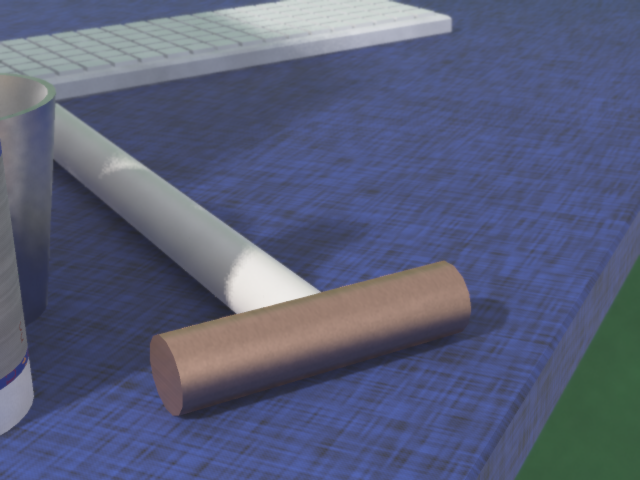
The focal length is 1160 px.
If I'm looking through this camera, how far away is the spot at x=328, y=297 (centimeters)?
38.9 centimetres.
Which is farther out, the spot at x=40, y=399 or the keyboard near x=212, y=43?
The keyboard near x=212, y=43.
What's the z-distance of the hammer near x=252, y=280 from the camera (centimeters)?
41.2 centimetres.
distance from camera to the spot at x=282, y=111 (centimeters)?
69.8 centimetres.
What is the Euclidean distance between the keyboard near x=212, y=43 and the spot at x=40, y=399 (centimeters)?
45.6 centimetres.
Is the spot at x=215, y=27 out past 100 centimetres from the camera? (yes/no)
No.
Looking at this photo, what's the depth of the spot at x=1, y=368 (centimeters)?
35.8 centimetres.
